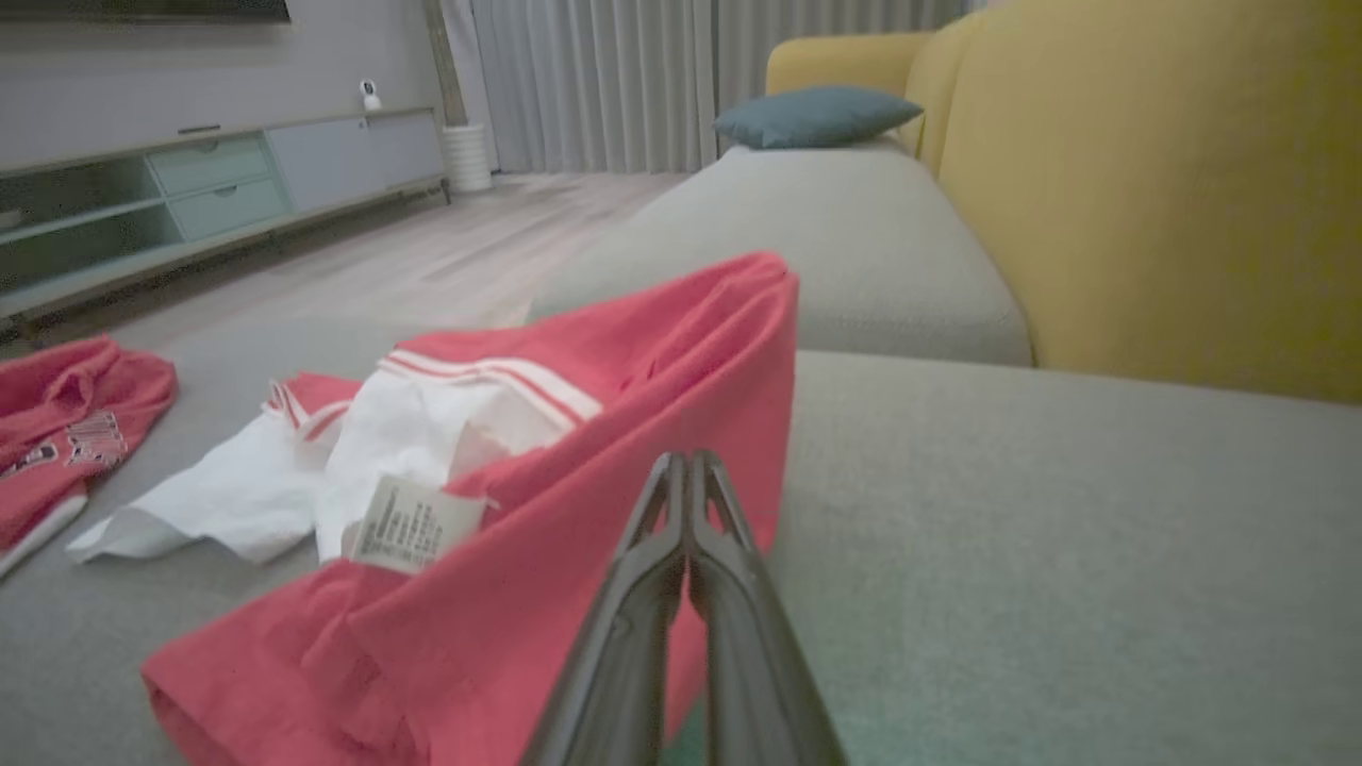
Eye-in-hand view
Q1. How much is the width of the white label, in millimeters?
A1. 27 mm.

Q2. The blue pillow and the garment @ (x=380, y=666): which one is nearer to the camera?
A2. The garment.

Q3. Q: distance between the blue pillow @ (x=830, y=115) and the grey sofa seat @ (x=906, y=296), in millimeters?
A3. 1171 mm.

Q4. Looking at this photo, what's the depth of the yellow backrest @ (x=1151, y=161), in millimeters?
A4. 375 mm.

Q5. Estimate the camera's range to the grey sofa seat @ (x=906, y=296). Measure in millimeters.
A5. 520 mm.

